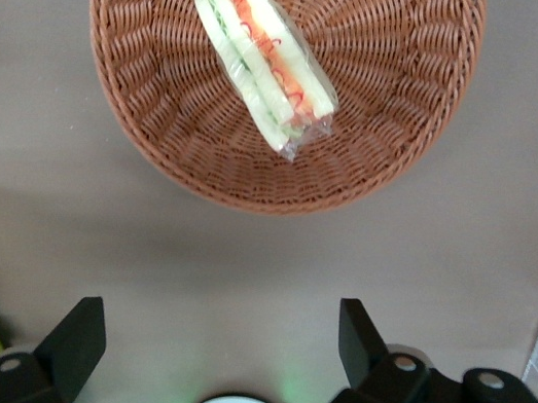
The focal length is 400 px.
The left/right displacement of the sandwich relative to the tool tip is 17 mm to the right.
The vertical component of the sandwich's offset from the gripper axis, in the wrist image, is 108 mm up.
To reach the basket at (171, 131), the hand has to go left.
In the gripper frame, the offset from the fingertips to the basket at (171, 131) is 62 mm to the left, 59 mm up and 209 mm forward.
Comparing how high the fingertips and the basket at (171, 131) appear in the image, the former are lower.
